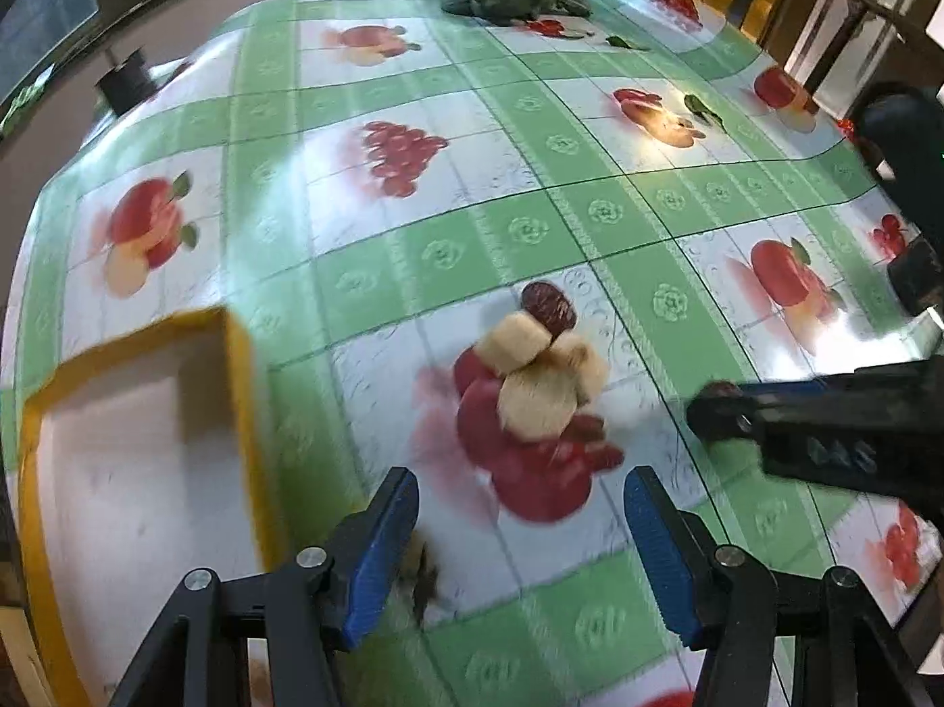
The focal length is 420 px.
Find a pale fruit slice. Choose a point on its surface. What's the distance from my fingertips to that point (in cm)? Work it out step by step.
Where the fingertips would meet: at (519, 475), depth ~ 13.1 cm
Pale fruit slice: at (515, 340), depth ~ 17.0 cm
Forward = object depth - fingertip depth = 17.0 - 13.1 = 3.9 cm
Right of the fingertips ~ -0.1 cm
Down from the fingertips ~ -4.6 cm
Total distance = sqrt(forward**2 + right**2 + down**2) = sqrt(3.9**2 + (-0.1)**2 + (-4.6)**2) = 6.0 cm
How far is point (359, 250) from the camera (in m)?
0.21
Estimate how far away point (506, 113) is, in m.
0.27
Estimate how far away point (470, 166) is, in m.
0.24
